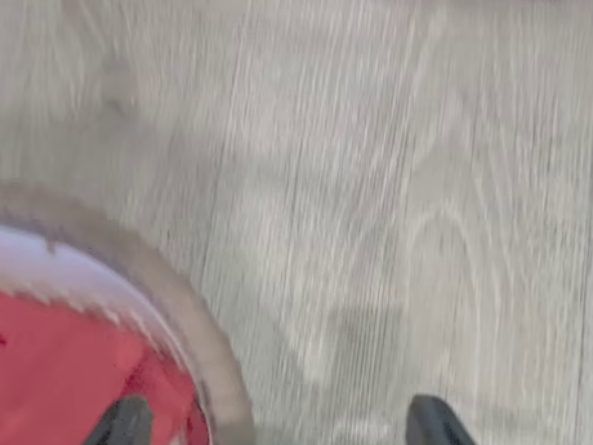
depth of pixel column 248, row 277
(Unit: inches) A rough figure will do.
12 inches
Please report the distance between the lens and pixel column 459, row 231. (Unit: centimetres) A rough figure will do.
31 centimetres
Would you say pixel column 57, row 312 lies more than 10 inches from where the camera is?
no
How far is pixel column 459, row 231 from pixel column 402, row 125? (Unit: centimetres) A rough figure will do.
6 centimetres
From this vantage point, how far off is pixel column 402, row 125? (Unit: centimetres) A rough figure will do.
32 centimetres
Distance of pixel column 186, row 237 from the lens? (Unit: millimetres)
306 millimetres
